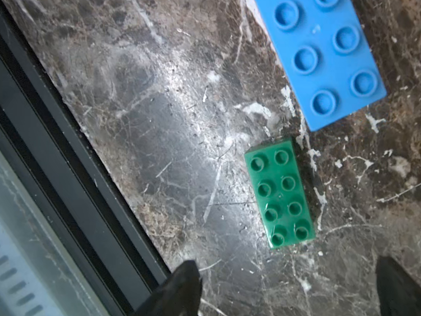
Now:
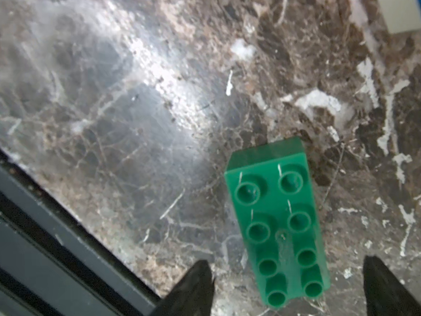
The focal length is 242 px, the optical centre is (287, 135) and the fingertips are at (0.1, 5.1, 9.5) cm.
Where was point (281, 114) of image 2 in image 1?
[234, 116]
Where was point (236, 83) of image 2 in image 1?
[209, 95]
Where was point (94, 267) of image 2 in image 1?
[112, 205]
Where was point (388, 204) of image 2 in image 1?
[306, 186]
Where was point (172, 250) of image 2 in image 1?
[160, 201]
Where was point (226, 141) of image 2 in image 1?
[200, 130]
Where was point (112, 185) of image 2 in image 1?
[131, 151]
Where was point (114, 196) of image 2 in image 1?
[131, 159]
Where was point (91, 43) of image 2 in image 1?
[134, 69]
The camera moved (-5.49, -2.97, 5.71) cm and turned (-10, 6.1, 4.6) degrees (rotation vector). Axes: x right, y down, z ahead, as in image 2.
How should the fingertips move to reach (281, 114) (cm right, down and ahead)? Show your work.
In image 1: (234, 116)
Lens distortion: small
Without the rotation = (234, 116) rotated by (10, -6.1, -4.6) degrees = (201, 77)
Shift in x = 201 - 281 = -80 px
Pixels from centre = 201 - 287 = -86 px
Depth = (focal length * move right - pixels from centre * move ahead) / shift = (242 * (-5.49) - (-86) * 5.71) / (-80) = (-1328.58 - (-491.06)) / (-80) = -837.52 / (-80) = 10.5 cm
Right of the camera = (x - centre x) * depth / focal length = (281 - 287) * 10.5 / 242 = -0.3 cm
Down from the camera = (y - centre y) * depth / focal length = (114 - 135) * 10.5 / 242 = -0.9 cm
From the fingertips = (right, down, depth) - fingertips = (-0.3, -0.9, 10.5) - (0.1, 5.1, 9.5) = (-0.4, -6.0, 1.0) cm
Would closing now pinch that exact spot? no
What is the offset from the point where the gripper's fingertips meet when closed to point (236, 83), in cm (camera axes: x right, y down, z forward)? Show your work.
In image 1: (209, 95)
Lens distortion: small
Without the rotation = (209, 95) rotated by (10, -6.1, -4.6) degrees = (170, 55)
Shift in x = 170 - 236 = -66 px
Pixels from centre = 170 - 287 = -117 px
Depth = (focal length * move right - pixels from centre * move ahead) / shift = (242 * (-5.49) - (-117) * 5.71) / (-66) = (-1328.58 - (-668.07)) / (-66) = -660.51 / (-66) = 10.0 cm
Right of the camera = (x - centre x) * depth / focal length = (236 - 287) * 10.0 / 242 = -2.1 cm
Down from the camera = (y - centre y) * depth / focal length = (83 - 135) * 10.0 / 242 = -2.1 cm
From the fingertips = (right, down, depth) - fingertips = (-2.1, -2.1, 10.0) - (0.1, 5.1, 9.5) = (-2.2, -7.2, 0.5) cm
Would closing now pinch that exact spot? no
